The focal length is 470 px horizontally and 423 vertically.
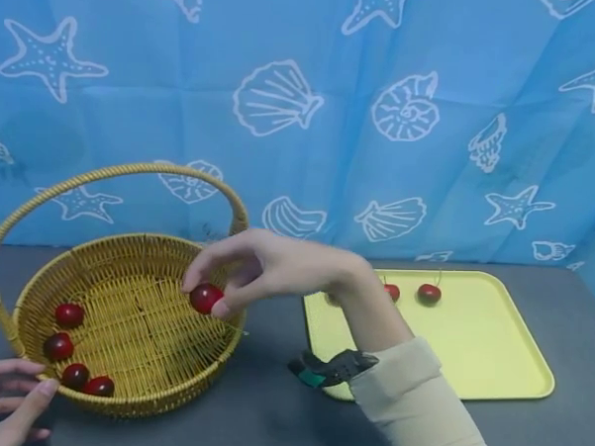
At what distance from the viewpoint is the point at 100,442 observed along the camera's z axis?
1.558 feet

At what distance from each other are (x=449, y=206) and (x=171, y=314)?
417 millimetres

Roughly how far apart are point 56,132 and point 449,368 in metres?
0.581

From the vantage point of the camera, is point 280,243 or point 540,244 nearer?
point 280,243

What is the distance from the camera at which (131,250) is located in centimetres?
61.7

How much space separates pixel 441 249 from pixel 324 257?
0.377 m

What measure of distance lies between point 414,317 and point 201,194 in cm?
35.3

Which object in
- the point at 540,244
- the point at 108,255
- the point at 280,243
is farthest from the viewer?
the point at 540,244

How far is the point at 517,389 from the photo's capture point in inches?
23.13

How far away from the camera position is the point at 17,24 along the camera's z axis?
1.453ft

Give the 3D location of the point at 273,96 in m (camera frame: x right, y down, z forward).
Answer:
(-0.027, -0.153, 0.527)

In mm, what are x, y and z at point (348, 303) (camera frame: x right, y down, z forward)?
(46, 81, 421)

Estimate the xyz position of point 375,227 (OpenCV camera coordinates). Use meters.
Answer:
(0.110, 0.008, 0.675)

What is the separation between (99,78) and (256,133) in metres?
0.180

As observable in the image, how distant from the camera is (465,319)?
665 mm

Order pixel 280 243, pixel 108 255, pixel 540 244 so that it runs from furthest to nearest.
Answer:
pixel 540 244
pixel 108 255
pixel 280 243

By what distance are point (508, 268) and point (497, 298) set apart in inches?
3.96

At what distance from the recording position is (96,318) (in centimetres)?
57.9

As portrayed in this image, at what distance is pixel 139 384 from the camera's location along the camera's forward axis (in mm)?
515

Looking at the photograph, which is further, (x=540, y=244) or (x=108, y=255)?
(x=540, y=244)

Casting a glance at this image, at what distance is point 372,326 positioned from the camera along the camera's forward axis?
0.411 metres

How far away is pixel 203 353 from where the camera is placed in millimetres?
561
